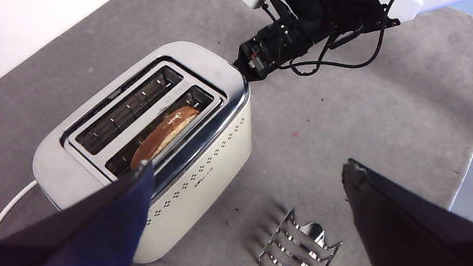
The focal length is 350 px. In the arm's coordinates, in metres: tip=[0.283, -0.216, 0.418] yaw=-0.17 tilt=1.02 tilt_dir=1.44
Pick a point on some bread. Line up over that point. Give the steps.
Bread: pixel (166, 138)
Spot straight below the gripper: below the picture
Offset right in the picture: about -0.106 m
Offset up in the picture: about 0.150 m
Picture right, in the arm's axes = (cos(yaw), sin(yaw)) = (cos(-0.17), sin(-0.17)) = (0.986, -0.169)
Picture up, in the arm's axes = (-sin(yaw), cos(yaw)) = (0.169, 0.986)
Move = offset right * picture right + offset up * picture up = -0.106 * (0.986, -0.169) + 0.150 * (0.169, 0.986) = (-0.079, 0.166) m
Target = tip + move = (0.283, -0.216) + (-0.079, 0.166) = (0.204, -0.050) m
Length of the move = sqrt((-0.079)^2 + 0.166^2) = 0.184 m
Lined up before the move (within 0.02 m)? 0.184 >= 0.02, so no
